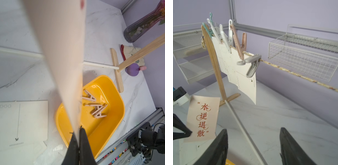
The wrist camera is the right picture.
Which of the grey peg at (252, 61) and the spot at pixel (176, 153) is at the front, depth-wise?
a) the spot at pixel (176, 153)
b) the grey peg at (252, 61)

b

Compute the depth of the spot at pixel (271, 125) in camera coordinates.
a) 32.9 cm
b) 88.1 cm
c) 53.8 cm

c

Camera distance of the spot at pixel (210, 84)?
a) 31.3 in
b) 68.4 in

a

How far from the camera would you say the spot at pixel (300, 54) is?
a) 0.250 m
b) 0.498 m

b

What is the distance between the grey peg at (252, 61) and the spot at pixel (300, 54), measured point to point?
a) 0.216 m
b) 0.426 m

b

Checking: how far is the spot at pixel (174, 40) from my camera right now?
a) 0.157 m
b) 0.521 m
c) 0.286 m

b

